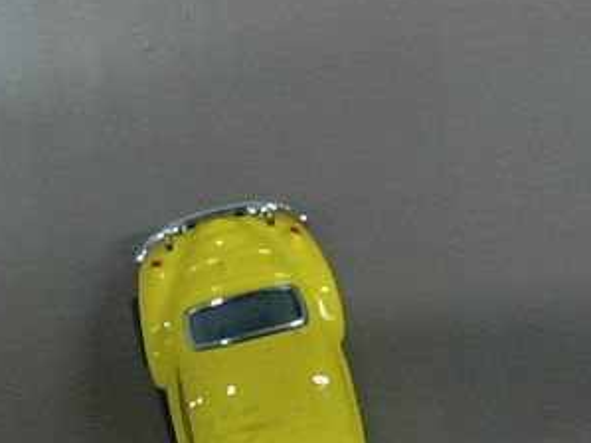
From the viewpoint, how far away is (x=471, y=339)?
23.4 centimetres

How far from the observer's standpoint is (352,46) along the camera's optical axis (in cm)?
22.6

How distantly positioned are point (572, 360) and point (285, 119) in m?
0.094

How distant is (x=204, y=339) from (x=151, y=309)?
14 mm

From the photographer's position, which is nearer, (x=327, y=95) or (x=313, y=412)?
(x=313, y=412)

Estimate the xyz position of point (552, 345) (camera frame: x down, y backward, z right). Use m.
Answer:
(0.031, -0.237, 0.064)

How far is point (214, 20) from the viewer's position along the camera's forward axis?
22.1 cm

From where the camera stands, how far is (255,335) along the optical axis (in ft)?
0.632

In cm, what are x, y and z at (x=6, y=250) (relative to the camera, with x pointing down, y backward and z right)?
(0.7, -21.5, -7.0)

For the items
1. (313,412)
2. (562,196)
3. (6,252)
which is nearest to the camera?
(313,412)

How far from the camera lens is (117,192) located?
219 mm

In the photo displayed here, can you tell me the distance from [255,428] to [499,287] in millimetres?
77

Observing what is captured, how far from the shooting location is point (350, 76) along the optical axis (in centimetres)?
22.6

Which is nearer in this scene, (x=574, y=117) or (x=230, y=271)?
(x=230, y=271)

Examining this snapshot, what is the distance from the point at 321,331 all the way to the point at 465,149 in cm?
6.4

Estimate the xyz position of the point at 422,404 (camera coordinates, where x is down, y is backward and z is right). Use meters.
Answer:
(0.046, -0.233, 0.031)

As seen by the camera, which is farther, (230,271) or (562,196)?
(562,196)

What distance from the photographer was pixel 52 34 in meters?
0.215

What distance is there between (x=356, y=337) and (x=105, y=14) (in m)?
0.099

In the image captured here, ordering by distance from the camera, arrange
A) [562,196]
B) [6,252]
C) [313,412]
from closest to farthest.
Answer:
[313,412], [6,252], [562,196]

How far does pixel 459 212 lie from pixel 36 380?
11.2cm

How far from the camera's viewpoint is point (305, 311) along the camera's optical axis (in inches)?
7.70

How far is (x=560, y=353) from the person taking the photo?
23.7 cm
